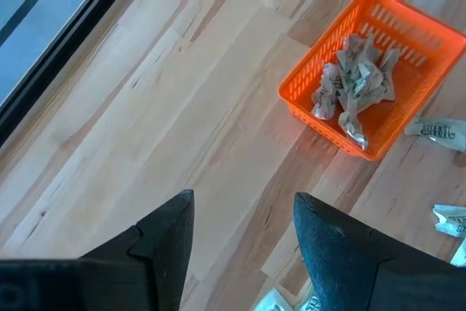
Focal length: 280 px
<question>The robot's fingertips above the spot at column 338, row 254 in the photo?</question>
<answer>yes</answer>
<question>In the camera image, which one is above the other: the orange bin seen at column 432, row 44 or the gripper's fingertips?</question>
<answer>the orange bin seen at column 432, row 44</answer>
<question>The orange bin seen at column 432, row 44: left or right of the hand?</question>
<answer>right</answer>
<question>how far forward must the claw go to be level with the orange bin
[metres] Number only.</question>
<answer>0.208</answer>
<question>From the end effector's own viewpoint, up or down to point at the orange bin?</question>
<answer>up</answer>
